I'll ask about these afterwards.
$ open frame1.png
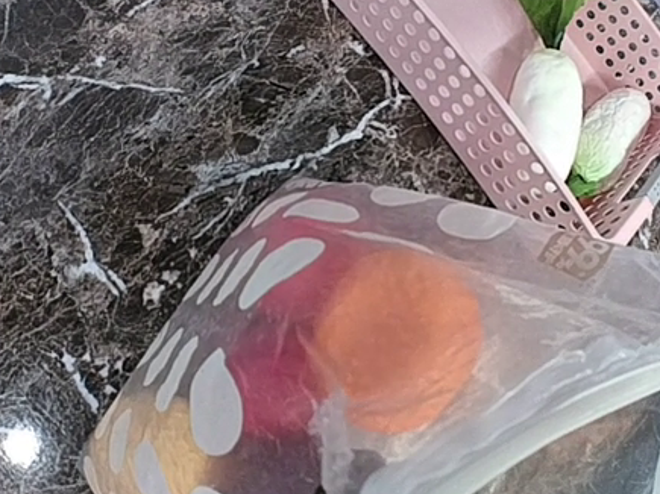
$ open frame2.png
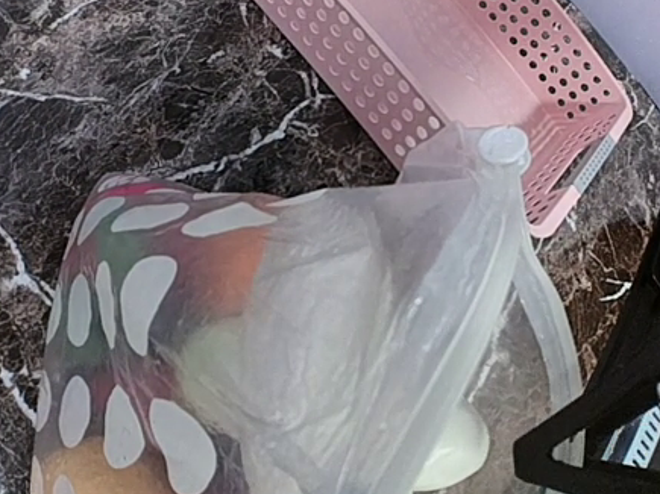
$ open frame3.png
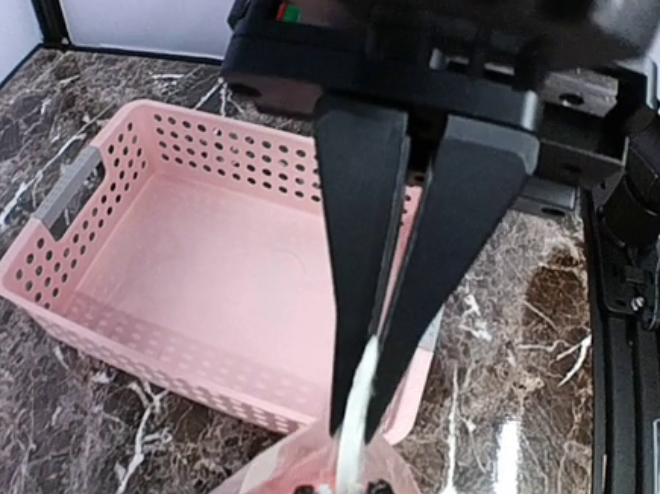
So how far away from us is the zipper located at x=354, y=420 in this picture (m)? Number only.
0.106
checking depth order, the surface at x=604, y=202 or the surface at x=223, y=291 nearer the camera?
surface at x=223, y=291
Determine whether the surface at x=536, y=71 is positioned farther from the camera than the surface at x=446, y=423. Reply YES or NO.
NO.
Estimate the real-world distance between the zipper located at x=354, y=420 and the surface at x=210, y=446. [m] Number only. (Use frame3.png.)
0.272
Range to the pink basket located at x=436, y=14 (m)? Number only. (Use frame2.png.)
0.437
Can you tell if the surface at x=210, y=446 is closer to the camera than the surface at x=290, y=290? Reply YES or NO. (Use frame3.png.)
YES.
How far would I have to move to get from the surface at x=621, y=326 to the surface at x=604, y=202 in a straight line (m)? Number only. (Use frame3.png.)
0.137
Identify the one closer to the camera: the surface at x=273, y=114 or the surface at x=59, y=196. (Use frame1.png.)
surface at x=59, y=196
